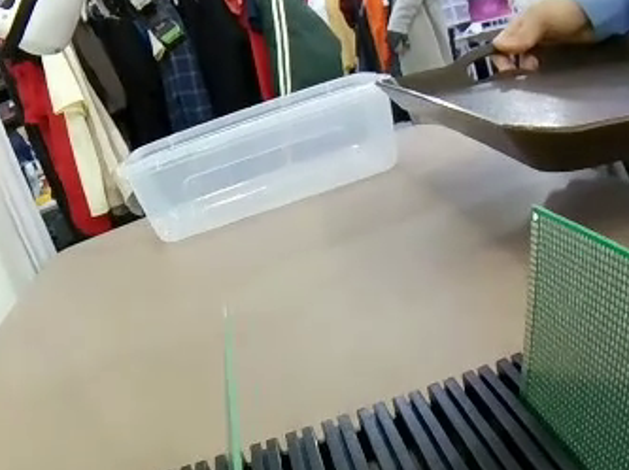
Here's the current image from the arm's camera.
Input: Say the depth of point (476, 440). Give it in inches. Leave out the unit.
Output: 9.1
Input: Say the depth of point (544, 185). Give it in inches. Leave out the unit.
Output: 22.4
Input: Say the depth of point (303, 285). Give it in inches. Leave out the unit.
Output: 19.8
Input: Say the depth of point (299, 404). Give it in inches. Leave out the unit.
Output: 13.1
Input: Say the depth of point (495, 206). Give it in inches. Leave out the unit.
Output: 21.8
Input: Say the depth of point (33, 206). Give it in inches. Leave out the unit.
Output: 89.9
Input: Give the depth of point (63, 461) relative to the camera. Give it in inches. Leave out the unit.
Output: 13.5
